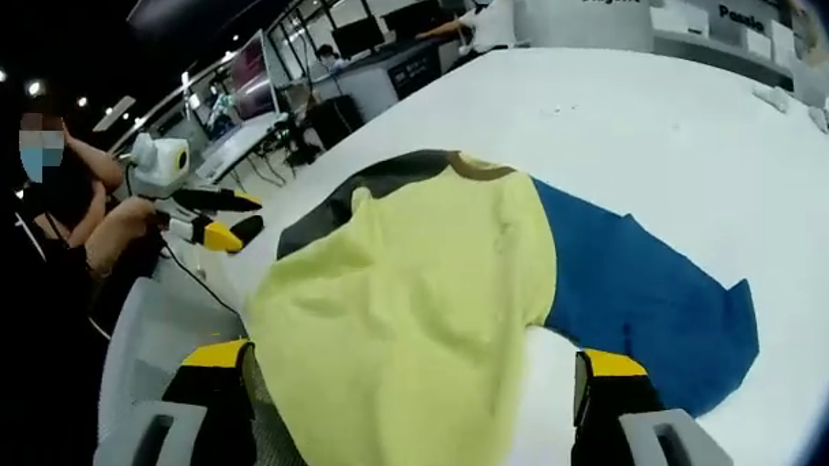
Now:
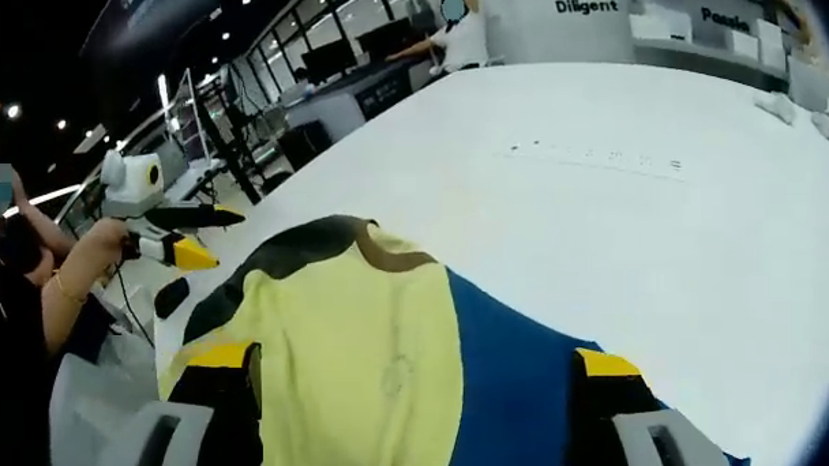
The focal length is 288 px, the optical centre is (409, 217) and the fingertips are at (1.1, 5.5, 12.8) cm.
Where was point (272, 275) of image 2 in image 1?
[372, 195]
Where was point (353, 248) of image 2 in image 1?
[448, 170]
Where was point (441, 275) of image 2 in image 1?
[525, 179]
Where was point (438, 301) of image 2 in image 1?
[525, 195]
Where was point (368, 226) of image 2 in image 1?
[459, 154]
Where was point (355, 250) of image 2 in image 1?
[450, 170]
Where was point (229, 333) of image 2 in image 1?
[342, 236]
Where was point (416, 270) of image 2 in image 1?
[504, 177]
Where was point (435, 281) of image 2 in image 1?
[521, 183]
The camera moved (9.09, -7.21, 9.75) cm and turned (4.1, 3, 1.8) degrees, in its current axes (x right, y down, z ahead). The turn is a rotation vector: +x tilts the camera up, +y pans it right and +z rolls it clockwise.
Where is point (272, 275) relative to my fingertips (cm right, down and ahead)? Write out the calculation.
Match in image 1: (372, 195)
Lens distortion: too large to triangulate
Depth ≈ 31.6 cm
Right of the camera ≈ -16.6 cm
Down from the camera ≈ 7.0 cm
From the fingertips = (right, down, depth) - fingertips = (-16.6, 7.0, 31.6) - (1.1, 5.5, 12.8) = (-17.7, 1.5, 18.8) cm
Is that point where the fingertips would close? no
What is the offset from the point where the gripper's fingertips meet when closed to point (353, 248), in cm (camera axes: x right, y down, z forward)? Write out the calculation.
Match in image 1: (448, 170)
Lens distortion: small
Without the rotation = (448, 170) rotated by (-4.1, -3, -1.8) degrees = (431, 190)
Shift in x = 431 - 353 = 78 px
Pixels from centre = 431 - 409 = 22 px
Depth = (focal length · move right - pixels from centre · move ahead) / shift = (288 · 9.09 - 22 · 9.75) / 78 = (2617.92 - 214.5) / 78 = 2403.42 / 78 = 30.8 cm
Right of the camera = (x - centre x) · depth / focal length = (353 - 409) · 30.8 / 288 = -6.0 cm
Down from the camera = (y - centre y) · depth / focal length = (248 - 217) · 30.8 / 288 = 3.3 cm
From the fingertips = (right, down, depth) - fingertips = (-6.0, 3.3, 30.8) - (1.1, 5.5, 12.8) = (-7.1, -2.2, 18.0) cm
Is that point where the fingertips would close? no
